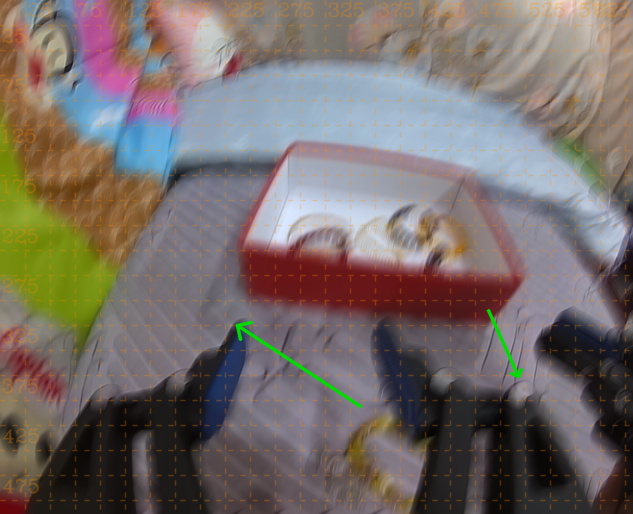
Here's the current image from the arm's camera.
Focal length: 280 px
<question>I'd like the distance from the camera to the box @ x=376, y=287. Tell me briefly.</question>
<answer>0.199 m, roughly.</answer>
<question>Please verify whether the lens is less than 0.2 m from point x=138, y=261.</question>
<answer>No.</answer>
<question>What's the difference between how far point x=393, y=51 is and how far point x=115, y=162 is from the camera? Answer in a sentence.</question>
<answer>It's 0.548 m deeper.</answer>
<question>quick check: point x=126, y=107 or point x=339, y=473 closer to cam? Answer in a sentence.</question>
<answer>Point x=339, y=473 is closer.</answer>
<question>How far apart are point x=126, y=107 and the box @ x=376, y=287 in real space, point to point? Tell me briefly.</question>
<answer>About 0.469 m apart.</answer>
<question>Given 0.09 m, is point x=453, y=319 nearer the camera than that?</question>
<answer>No.</answer>
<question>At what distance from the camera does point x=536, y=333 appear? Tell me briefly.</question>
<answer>Somewhere near 0.214 m.</answer>
